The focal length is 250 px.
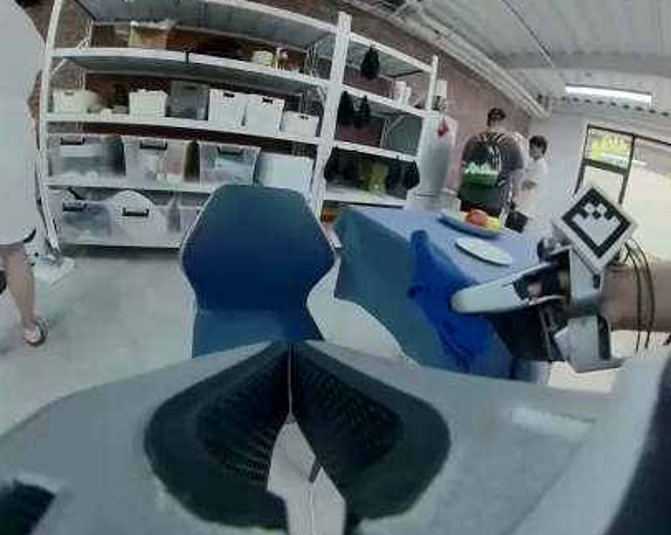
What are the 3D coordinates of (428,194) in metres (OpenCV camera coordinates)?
(1.017, -0.756, 2.567)

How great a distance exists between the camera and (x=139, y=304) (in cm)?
114.5

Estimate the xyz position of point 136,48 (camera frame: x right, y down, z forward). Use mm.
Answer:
(-1110, -1238, 789)

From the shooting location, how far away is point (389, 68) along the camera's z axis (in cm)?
198.0

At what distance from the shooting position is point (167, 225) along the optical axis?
1403mm

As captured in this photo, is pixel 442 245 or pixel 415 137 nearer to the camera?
pixel 442 245

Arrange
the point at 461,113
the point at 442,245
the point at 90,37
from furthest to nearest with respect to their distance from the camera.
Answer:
1. the point at 461,113
2. the point at 90,37
3. the point at 442,245

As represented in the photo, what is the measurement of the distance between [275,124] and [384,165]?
1.184 metres

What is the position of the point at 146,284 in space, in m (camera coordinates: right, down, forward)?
(-1.164, 0.152, 1.292)

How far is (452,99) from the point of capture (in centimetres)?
293.9

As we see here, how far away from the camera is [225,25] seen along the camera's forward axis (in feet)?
4.070

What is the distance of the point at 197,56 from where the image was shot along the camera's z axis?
99.7cm

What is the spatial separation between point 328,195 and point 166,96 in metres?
1.372

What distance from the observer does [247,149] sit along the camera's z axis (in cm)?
144.6

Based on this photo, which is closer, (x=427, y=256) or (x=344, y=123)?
(x=427, y=256)

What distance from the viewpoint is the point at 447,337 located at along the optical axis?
0.830ft

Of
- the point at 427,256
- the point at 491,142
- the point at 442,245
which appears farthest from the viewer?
the point at 491,142

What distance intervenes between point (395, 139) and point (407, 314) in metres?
2.337

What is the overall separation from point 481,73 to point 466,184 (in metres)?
2.275

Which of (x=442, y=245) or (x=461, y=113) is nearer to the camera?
(x=442, y=245)

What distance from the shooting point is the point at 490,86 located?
324.1 cm

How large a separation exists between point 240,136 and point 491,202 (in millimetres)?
2417

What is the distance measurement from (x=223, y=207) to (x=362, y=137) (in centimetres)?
231.5
